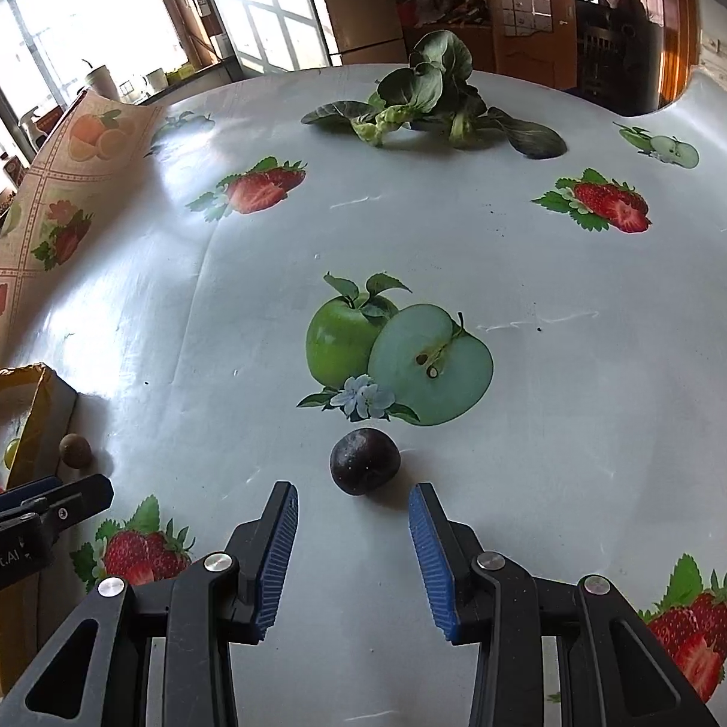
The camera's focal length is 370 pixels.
Quick check: is the dark purple round fruit seen at x=365, y=459 less than 50 mm wide? Yes or no? yes
Relative position in the image: is the brown round fruit seen at x=76, y=451 right or left of the dark purple round fruit seen at x=365, y=459? left
